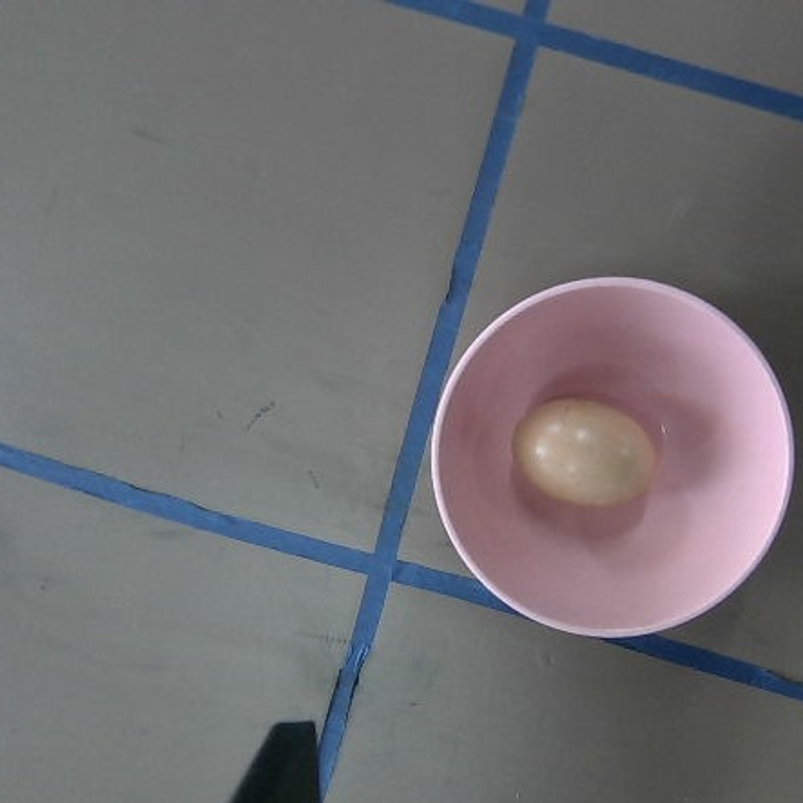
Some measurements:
Would someone who claims the pink bowl located at (637, 345) lies right of the image centre be mistaken?
no

Hooking the egg located at (580, 448) and towing it leftward across the picture would take it which way, toward the centre or away from the centre?
toward the centre

